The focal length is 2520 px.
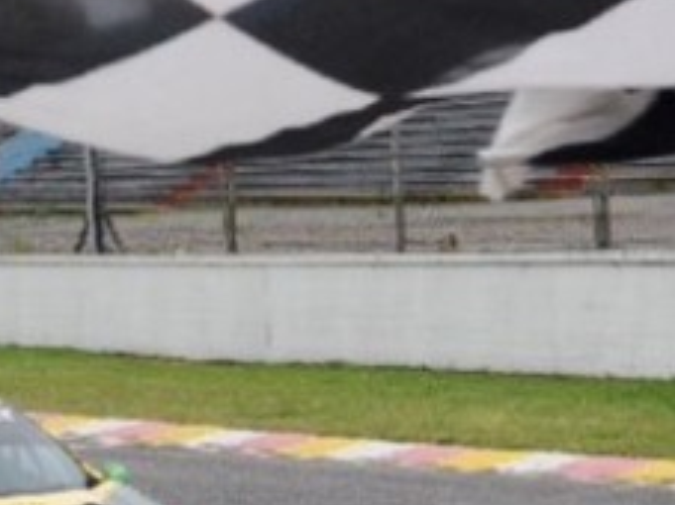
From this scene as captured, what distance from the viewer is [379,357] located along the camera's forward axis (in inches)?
1021

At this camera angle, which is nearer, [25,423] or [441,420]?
[25,423]

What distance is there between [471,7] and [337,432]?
18.1 metres

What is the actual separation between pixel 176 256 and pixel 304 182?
2260mm

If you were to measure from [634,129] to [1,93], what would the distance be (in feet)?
2.70

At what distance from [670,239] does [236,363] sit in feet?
19.9

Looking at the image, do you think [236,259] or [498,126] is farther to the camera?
[236,259]

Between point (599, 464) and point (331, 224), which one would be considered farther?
point (331, 224)

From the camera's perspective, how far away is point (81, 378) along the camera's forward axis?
2670cm

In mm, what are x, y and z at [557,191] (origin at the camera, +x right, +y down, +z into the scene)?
(1873, -520, 21602)

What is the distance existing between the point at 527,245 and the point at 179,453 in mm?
5392

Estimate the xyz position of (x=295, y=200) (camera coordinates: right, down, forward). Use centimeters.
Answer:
(-45, -56, 2694)

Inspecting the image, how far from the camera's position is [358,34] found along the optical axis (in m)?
3.13

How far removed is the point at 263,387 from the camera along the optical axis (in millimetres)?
24676

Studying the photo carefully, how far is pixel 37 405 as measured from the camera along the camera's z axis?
977 inches

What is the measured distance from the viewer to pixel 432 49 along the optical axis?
3.15m

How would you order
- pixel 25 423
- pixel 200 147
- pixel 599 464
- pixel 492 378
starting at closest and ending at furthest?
pixel 200 147 → pixel 25 423 → pixel 599 464 → pixel 492 378

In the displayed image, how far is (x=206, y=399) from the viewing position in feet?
79.1

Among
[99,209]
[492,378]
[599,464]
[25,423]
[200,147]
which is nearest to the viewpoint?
[200,147]

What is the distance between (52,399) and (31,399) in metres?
0.28

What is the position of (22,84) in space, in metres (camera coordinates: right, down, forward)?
(-0.40, -0.21, 3.16)

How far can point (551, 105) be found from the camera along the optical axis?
10.7ft

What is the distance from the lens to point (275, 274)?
2704 centimetres
